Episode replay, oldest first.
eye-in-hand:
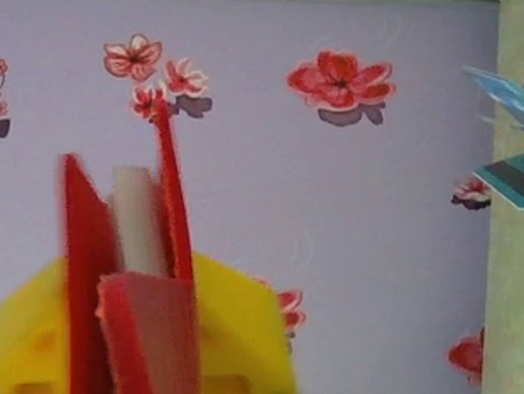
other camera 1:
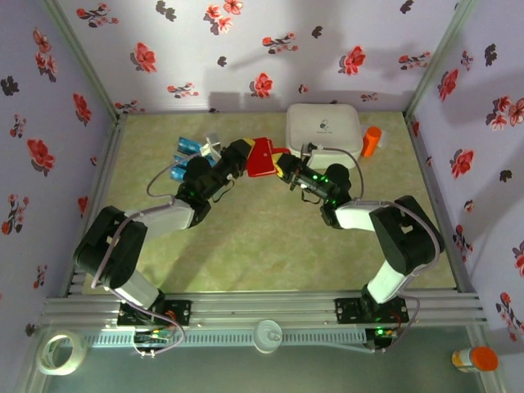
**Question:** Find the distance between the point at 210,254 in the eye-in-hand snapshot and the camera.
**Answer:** about 0.737m

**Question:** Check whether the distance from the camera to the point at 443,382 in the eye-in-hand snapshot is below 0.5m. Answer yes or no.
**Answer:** no

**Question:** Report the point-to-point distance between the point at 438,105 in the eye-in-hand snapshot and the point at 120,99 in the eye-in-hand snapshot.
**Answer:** about 0.358m

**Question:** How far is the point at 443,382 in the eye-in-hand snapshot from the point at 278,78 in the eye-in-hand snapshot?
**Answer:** about 0.380m

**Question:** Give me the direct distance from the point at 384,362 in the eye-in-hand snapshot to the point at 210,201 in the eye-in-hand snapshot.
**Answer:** about 0.258m

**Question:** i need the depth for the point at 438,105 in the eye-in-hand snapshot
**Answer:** about 0.770m

